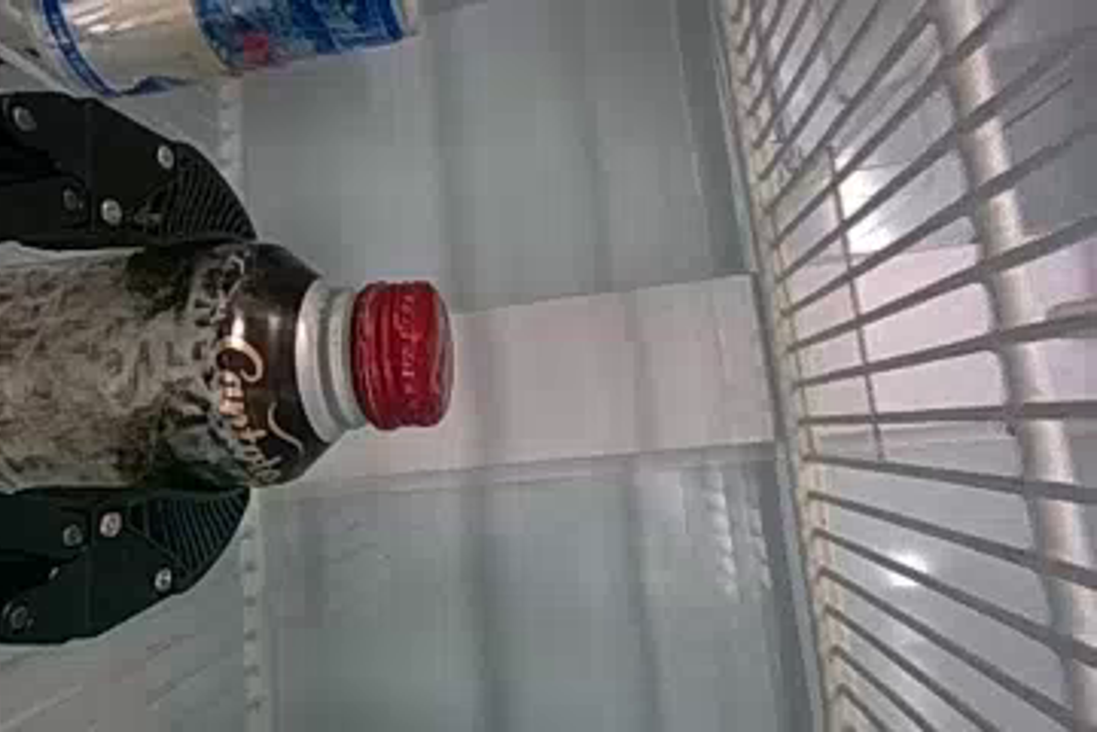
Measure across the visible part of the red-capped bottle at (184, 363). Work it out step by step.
Real size ≈ 5.1 cm
Endpoints: (184, 248), (184, 486)
Apparent size = 486 − 248 = 238 px
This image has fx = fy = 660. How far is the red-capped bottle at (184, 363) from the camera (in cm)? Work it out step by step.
Depth = focal length × real size / apparent size = 660 × 5.1 / 238 = 14.1 cm
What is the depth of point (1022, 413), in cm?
14.7
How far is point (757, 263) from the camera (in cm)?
32.5
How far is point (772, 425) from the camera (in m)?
0.315
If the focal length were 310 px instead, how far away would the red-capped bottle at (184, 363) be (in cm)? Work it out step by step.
Depth = focal length × real size / apparent size = 310 × 5.1 / 238 = 6.6 cm
